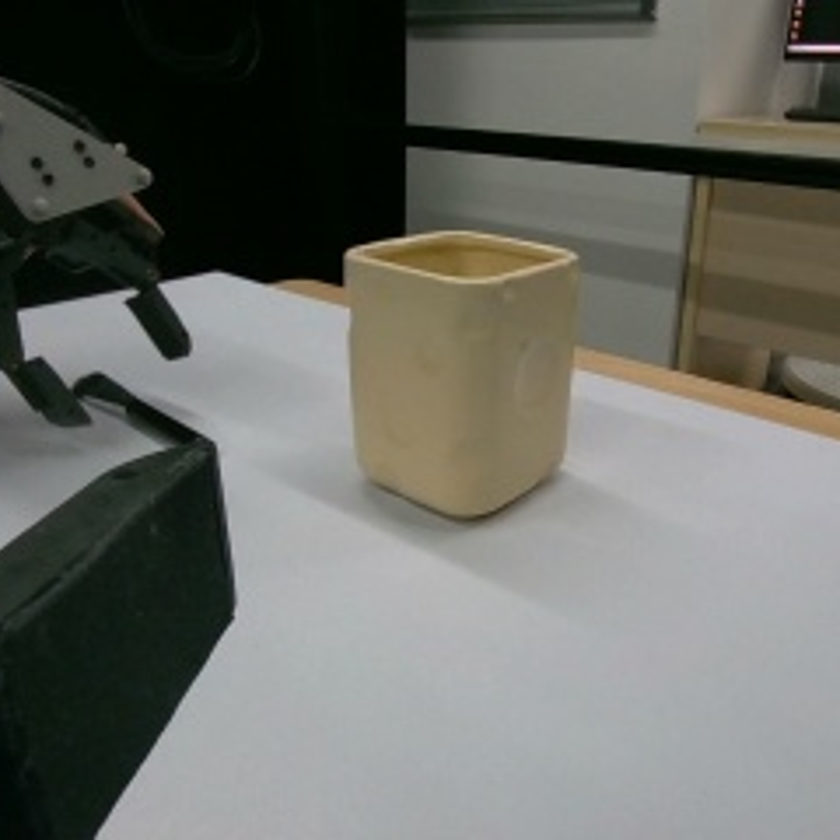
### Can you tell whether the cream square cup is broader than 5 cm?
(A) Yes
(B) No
A

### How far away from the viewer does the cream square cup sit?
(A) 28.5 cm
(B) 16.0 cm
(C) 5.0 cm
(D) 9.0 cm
A

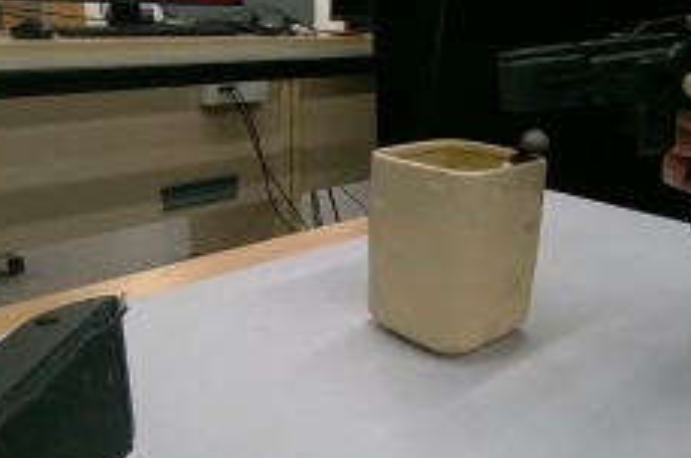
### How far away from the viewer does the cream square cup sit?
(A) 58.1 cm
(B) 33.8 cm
B

